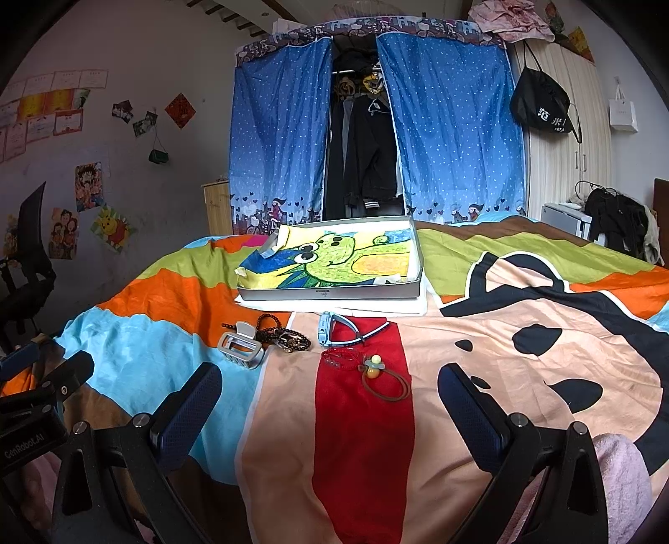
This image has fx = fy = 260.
What's the distance from my viewpoint to pixel 493,296? No need to be exact. 42 cm
What's the depth of pixel 302,387 in this frame? No need to be exact. 29 cm
Tell me if pixel 473,162 is farther away than pixel 424,287. yes
What depth does the camera see pixel 378,482 at? No need to be exact. 18 cm
Distance, pixel 302,387 to pixel 378,482? No need to be exact. 14 cm
Using depth, how far is pixel 473,162 from pixel 434,106? No need to be exact. 34 cm
Is pixel 256,209 nearer the camera than pixel 434,106, or is it the reverse? pixel 434,106
